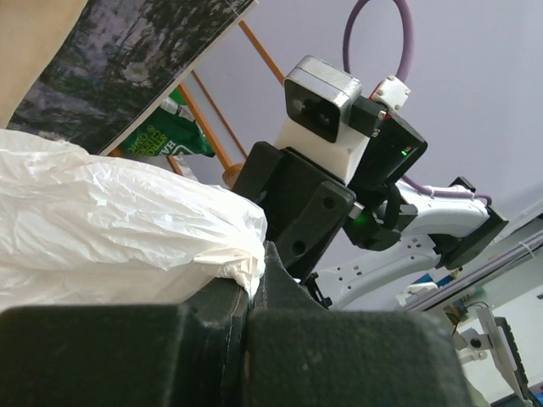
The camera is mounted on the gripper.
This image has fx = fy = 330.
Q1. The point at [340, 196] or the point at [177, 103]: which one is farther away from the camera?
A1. the point at [177, 103]

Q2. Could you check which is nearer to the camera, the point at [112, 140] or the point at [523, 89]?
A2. the point at [112, 140]

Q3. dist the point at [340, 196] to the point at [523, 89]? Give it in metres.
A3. 0.828 m

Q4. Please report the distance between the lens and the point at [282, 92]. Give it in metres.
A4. 0.775 m

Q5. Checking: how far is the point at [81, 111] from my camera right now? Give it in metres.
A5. 0.362 m

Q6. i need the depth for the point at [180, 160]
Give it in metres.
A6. 0.735 m

